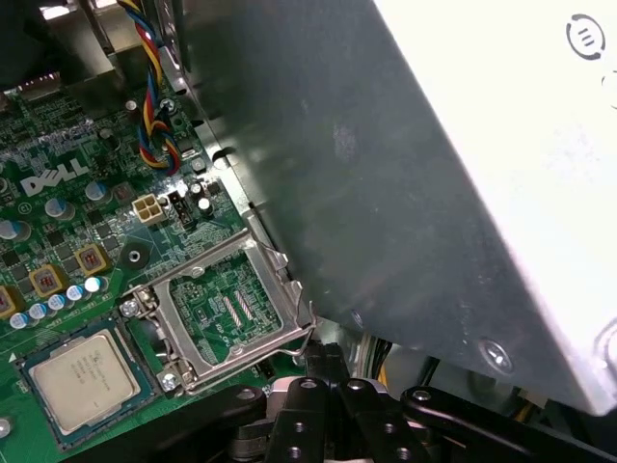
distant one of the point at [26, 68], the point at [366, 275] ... The point at [26, 68].
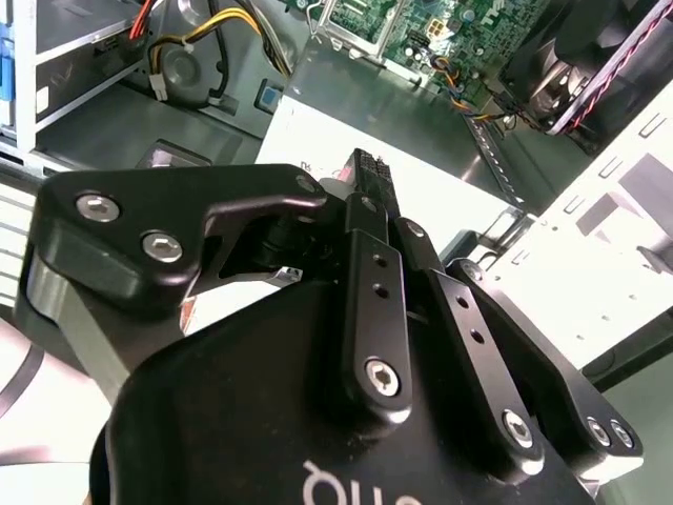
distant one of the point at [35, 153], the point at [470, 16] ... The point at [470, 16].
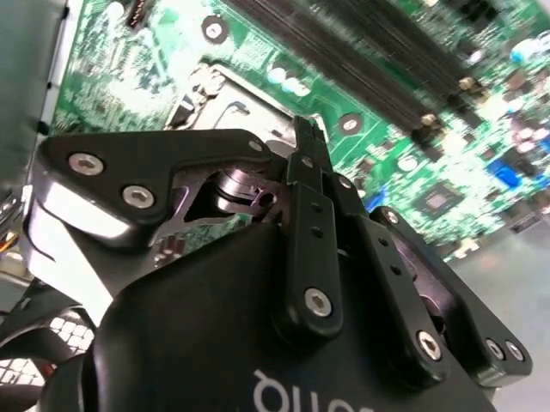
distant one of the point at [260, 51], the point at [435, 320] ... The point at [260, 51].
